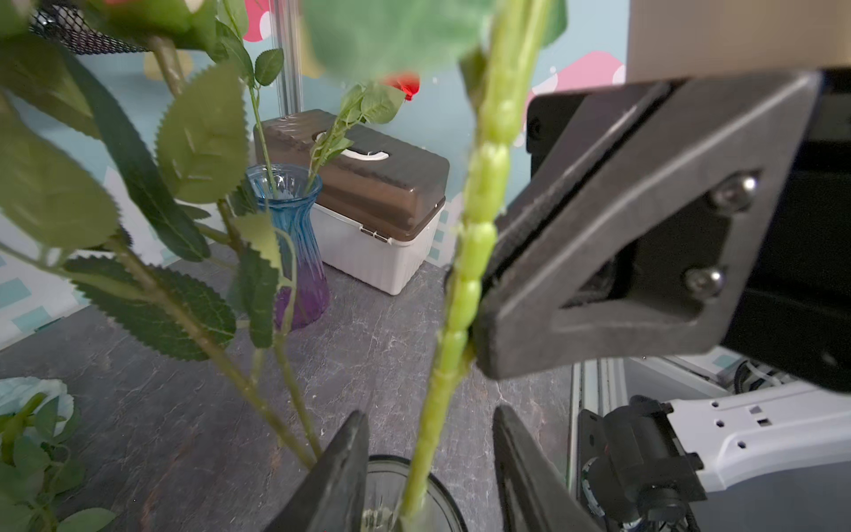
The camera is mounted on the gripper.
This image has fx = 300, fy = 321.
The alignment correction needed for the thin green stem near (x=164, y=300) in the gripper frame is 0.087 metres to the left and 0.032 metres up.
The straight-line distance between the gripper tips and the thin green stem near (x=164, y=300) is 0.095 metres.
